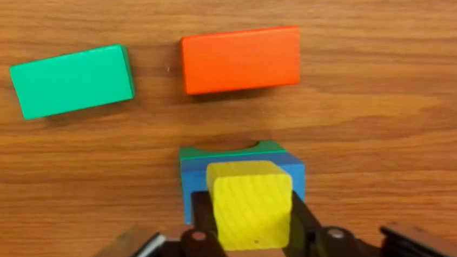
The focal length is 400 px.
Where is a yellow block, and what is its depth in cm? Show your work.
Location: (250, 185)
Edge pixels: (214, 207), (291, 203)
Size in pixels = √((291 − 214)² + (207 − 203)²) = 77 px
True size ≈ 2.9 cm
Depth = focal length × true size / size in pixels = 400 × 2.9 / 77 = 15.1 cm
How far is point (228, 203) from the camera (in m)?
0.152
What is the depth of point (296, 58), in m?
0.208
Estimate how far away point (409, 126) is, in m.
0.247
